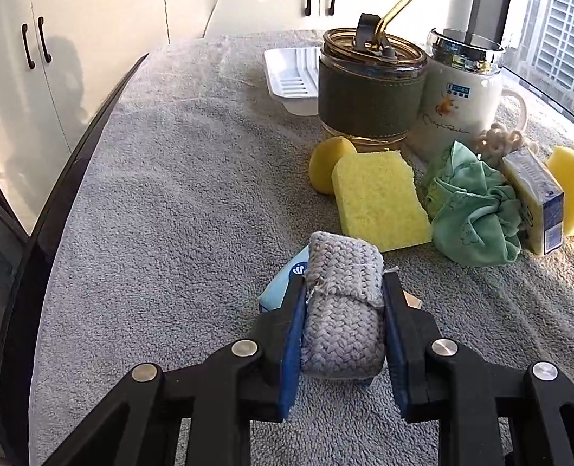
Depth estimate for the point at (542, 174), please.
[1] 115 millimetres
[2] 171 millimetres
2

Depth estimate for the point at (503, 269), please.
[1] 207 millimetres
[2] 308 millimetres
1

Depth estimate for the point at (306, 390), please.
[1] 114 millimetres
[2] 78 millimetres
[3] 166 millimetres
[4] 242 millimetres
3

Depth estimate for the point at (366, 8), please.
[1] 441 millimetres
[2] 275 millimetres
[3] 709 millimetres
3

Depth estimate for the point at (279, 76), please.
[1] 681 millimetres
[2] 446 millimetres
2

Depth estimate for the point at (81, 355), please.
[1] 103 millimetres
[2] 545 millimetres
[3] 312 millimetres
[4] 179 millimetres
4

